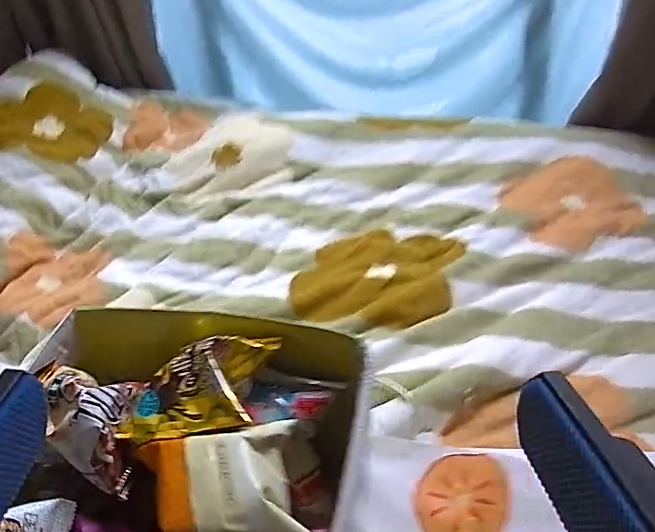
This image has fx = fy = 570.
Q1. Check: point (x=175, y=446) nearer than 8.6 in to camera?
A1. No

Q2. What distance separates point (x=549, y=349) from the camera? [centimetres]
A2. 76.7 cm

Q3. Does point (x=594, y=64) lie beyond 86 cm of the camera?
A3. Yes

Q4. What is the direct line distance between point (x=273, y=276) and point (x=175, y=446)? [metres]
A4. 0.628 m

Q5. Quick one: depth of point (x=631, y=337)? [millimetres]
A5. 771 mm

